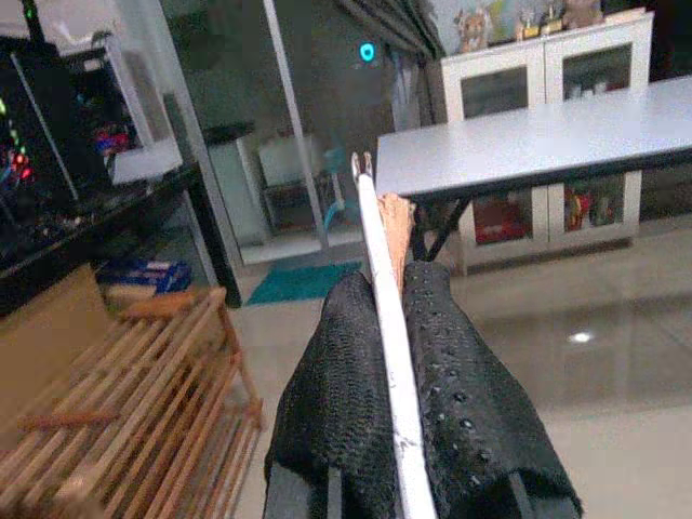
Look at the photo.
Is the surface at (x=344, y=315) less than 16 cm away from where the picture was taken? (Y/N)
Y
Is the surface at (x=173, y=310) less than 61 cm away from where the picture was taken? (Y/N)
N
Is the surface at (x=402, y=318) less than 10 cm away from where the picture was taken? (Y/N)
Y
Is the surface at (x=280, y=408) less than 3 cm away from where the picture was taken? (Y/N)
N
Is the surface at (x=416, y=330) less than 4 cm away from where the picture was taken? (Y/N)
N
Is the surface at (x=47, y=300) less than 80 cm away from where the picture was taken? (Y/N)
N
